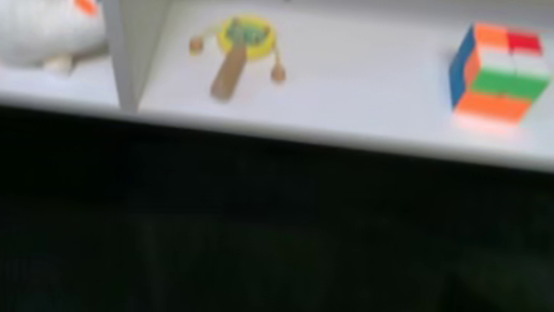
Q1. Tell me how wide the cube is.
(a) 3 inches
(b) 2 inches
(c) 4 inches
(d) 6 inches
A1. a

Q2. From where this photo was taken, how far away is the cube?
(a) 23 inches
(b) 14 inches
A2. b

